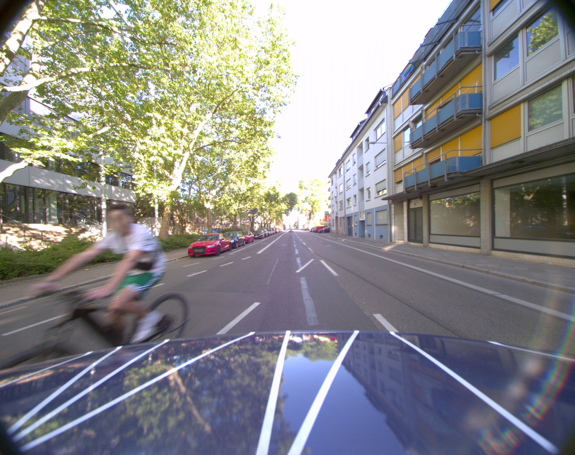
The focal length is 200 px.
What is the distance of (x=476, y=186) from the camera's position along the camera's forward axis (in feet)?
31.3

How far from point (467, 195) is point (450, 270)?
4725 mm

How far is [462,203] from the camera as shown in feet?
41.8

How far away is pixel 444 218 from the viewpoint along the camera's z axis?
42.0 feet

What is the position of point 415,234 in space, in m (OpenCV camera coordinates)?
(8.96, 0.35, 14.30)

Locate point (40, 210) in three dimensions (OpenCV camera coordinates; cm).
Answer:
(-2270, -178, 1847)

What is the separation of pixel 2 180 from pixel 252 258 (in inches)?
370

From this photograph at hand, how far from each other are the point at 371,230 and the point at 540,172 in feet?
49.7

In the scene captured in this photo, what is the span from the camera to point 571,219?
14581mm

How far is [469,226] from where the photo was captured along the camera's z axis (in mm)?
12764

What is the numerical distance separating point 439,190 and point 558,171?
17.1 ft

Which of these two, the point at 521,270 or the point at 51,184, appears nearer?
the point at 521,270

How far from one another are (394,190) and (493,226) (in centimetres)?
874

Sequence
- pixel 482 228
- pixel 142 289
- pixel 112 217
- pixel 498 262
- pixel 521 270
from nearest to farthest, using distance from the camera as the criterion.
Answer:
pixel 142 289
pixel 521 270
pixel 498 262
pixel 482 228
pixel 112 217

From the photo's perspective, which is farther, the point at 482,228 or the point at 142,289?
the point at 482,228

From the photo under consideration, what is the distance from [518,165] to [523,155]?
126 centimetres

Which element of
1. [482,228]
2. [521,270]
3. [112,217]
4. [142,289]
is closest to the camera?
[142,289]

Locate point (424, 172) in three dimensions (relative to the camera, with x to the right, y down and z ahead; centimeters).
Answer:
(738, -310, 1094)

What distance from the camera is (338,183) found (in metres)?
37.2

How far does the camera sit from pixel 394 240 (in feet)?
55.5

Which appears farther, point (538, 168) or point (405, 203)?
point (405, 203)

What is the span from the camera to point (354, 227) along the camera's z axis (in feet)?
92.5

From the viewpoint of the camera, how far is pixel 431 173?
1037cm
